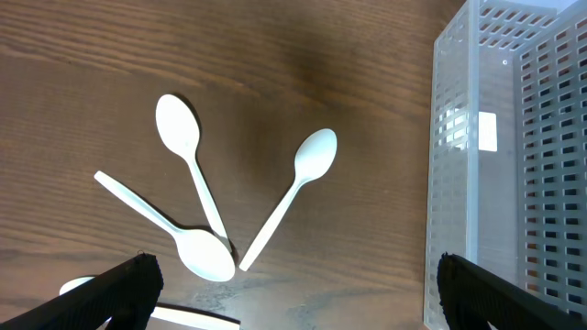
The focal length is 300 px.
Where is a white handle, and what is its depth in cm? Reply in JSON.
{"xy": [270, 225], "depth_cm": 30.0}
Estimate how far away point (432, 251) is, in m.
0.297
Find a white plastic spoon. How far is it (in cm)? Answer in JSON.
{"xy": [316, 151], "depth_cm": 31.4}
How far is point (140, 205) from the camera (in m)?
0.291
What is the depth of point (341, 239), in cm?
30.6
